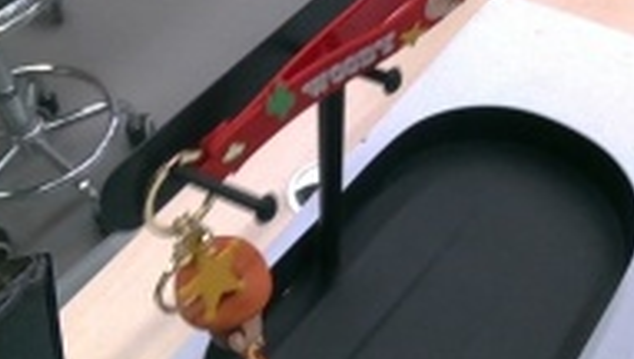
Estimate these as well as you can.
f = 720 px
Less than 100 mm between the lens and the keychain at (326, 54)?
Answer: no
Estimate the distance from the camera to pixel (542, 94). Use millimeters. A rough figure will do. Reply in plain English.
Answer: Seen from the camera, pixel (542, 94) lies at a depth of 497 mm.
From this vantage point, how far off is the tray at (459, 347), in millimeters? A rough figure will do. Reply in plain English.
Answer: Seen from the camera, the tray at (459, 347) lies at a depth of 373 mm.
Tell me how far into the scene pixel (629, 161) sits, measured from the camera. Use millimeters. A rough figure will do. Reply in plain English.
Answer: The distance from the camera to pixel (629, 161) is 452 mm.
